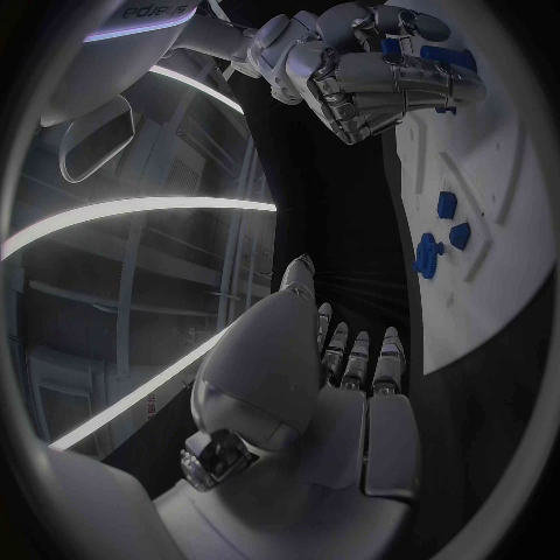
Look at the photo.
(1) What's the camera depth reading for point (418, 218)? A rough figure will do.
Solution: 220mm
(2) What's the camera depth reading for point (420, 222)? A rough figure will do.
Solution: 210mm
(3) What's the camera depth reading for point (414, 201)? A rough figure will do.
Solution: 227mm
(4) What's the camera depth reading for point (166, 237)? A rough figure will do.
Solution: 1829mm
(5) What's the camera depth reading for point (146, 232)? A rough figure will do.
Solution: 1580mm
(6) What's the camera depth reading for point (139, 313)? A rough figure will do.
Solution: 1596mm
